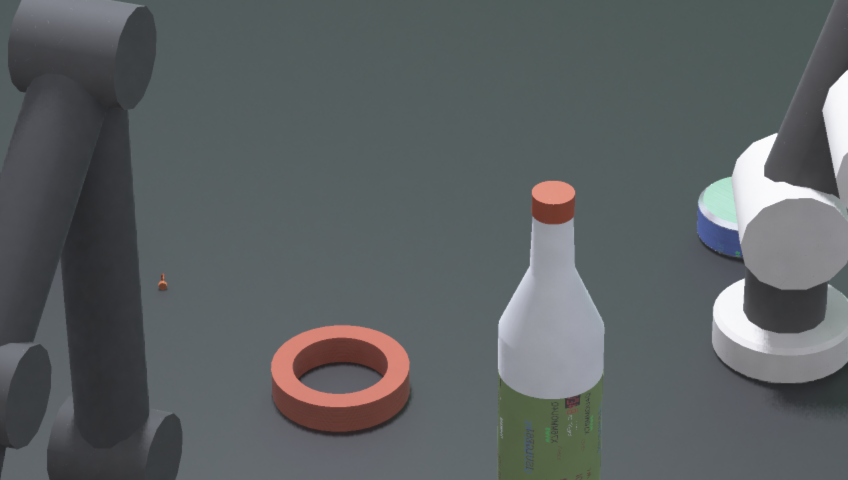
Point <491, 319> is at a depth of 256 centimetres.
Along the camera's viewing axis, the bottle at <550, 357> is 220 centimetres out.
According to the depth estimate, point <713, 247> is 263 centimetres from the camera.
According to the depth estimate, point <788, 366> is 247 centimetres from the camera.
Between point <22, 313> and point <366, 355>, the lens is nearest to point <22, 313>.
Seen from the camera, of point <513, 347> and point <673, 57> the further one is point <673, 57>.
